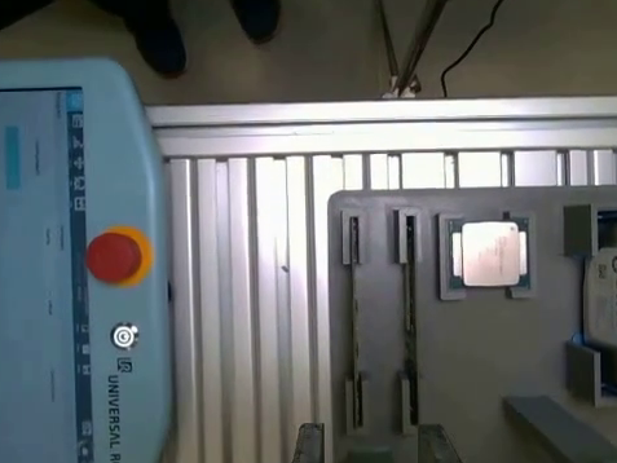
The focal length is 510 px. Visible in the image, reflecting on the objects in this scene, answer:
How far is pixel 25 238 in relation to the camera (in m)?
0.325

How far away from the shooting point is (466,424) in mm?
342

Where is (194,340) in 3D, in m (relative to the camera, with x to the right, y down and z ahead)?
(-0.079, 0.077, 0.359)

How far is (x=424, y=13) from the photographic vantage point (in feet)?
1.773

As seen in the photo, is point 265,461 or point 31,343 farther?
point 265,461

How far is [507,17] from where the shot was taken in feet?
3.875

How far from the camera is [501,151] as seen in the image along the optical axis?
0.354m

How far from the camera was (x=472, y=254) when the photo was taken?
12.97 inches

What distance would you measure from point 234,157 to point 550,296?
238mm

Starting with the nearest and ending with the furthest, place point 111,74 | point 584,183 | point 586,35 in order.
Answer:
point 111,74, point 584,183, point 586,35

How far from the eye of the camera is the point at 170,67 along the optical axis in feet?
3.894

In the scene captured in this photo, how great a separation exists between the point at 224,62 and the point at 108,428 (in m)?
1.035

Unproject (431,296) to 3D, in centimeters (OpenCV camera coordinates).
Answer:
(8.4, 4.5, 34.3)

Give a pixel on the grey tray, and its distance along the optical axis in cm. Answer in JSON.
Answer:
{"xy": [474, 366], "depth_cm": 34.2}

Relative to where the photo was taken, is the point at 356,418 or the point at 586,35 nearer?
the point at 356,418

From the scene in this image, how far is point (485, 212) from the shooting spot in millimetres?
342

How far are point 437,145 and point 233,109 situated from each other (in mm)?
144

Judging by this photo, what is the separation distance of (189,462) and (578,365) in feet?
0.895
